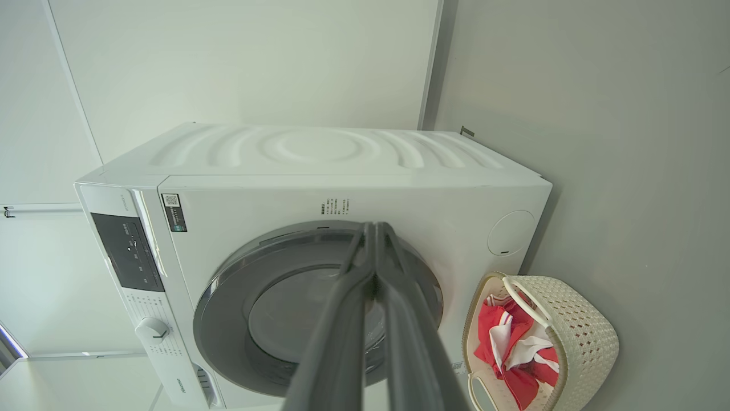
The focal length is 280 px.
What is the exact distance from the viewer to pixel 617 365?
36.4cm

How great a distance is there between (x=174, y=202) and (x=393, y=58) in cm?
71.2

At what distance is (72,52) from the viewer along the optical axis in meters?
0.656

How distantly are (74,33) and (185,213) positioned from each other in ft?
2.321

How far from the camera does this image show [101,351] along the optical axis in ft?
3.417

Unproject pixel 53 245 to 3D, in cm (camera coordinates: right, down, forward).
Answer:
(-95.6, 12.7, 83.3)

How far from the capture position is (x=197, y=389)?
523 millimetres

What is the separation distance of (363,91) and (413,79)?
0.160m

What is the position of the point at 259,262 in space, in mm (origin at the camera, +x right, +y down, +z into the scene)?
(-130, 74, 358)

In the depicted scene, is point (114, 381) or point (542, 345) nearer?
point (542, 345)

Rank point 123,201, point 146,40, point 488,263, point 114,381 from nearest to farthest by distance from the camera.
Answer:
1. point 123,201
2. point 488,263
3. point 146,40
4. point 114,381

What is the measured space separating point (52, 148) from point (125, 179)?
681 mm

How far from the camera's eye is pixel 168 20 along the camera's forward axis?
0.672 m

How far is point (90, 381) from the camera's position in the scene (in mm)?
956

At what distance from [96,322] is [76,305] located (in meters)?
0.096

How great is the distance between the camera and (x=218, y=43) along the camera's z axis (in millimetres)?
713

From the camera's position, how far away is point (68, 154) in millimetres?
739

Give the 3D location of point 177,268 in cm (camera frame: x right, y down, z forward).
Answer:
(-25.7, 8.9, 39.0)

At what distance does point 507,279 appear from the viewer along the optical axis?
0.417 m

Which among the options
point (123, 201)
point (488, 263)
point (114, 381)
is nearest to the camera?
point (123, 201)

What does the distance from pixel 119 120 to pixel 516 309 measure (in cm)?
101.8

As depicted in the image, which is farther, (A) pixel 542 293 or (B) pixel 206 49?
(B) pixel 206 49
